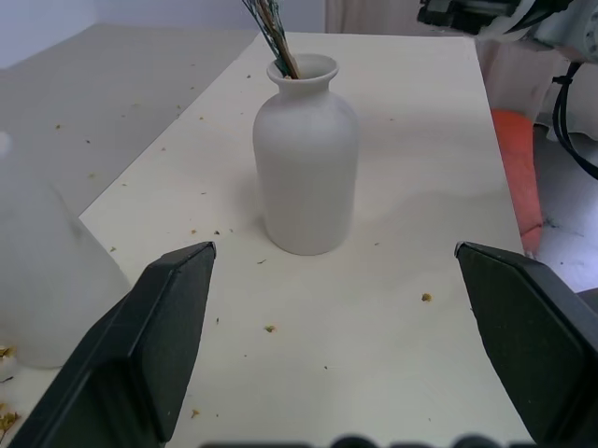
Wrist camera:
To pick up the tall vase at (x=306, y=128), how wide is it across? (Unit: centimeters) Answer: 7.0 centimeters
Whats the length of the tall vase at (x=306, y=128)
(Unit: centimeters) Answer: 14.4 centimeters
